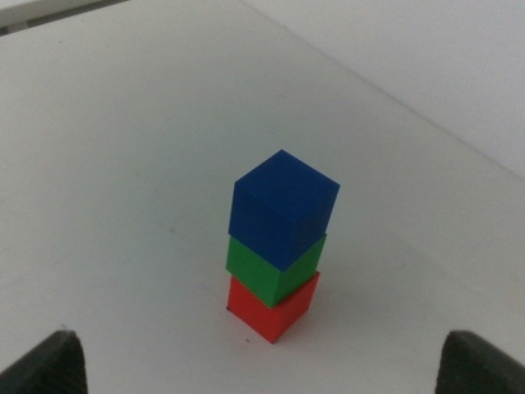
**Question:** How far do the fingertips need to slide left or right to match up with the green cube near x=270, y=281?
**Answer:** Approximately 2.1 centimetres right.

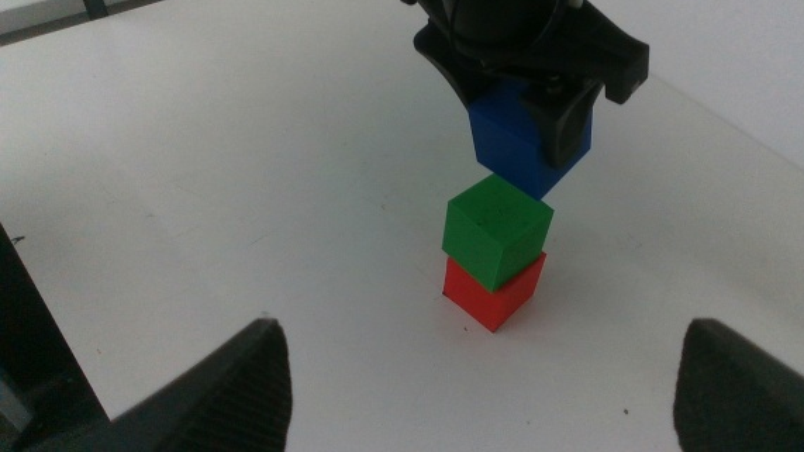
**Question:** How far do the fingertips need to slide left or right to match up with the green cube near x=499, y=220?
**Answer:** Approximately 2.4 centimetres right.

